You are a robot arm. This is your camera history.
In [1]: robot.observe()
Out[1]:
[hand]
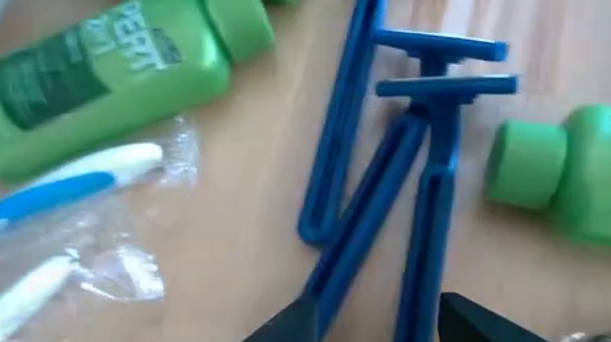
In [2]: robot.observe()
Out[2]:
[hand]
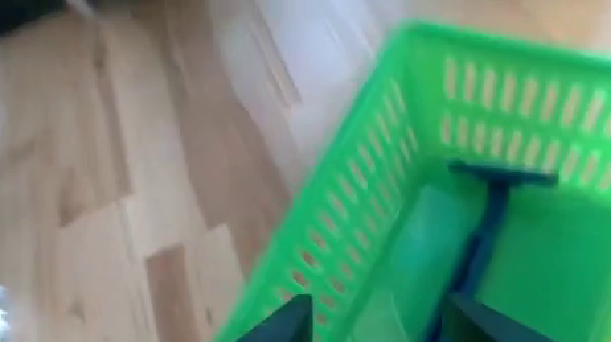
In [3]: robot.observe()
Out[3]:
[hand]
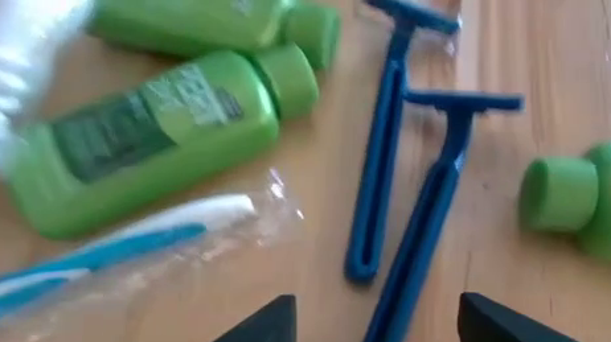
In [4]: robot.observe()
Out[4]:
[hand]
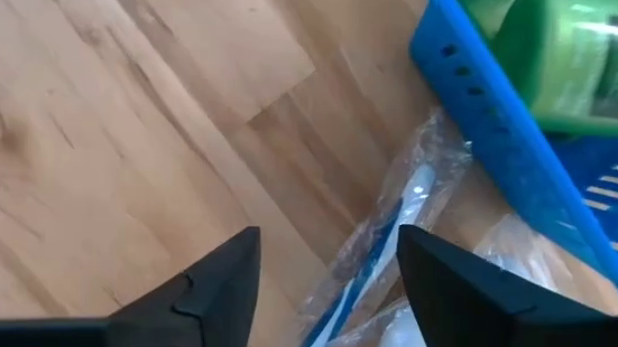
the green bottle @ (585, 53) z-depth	9.3 cm
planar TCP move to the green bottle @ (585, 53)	right 6.3 cm; up 5.3 cm
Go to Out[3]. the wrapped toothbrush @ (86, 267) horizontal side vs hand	left
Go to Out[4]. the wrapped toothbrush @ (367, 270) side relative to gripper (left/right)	right
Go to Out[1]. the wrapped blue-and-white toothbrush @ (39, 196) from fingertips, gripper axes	left 10.4 cm; up 2.1 cm; forward 3.0 cm
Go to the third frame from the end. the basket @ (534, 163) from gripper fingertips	9.4 cm
